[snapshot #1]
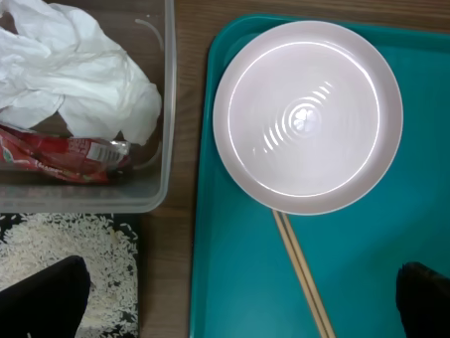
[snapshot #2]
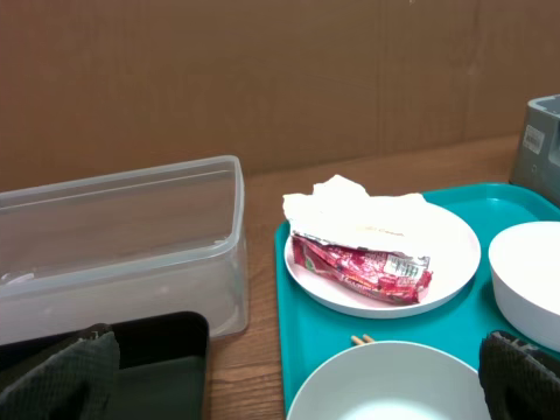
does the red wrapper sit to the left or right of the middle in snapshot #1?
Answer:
left
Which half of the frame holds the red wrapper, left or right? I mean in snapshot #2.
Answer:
right
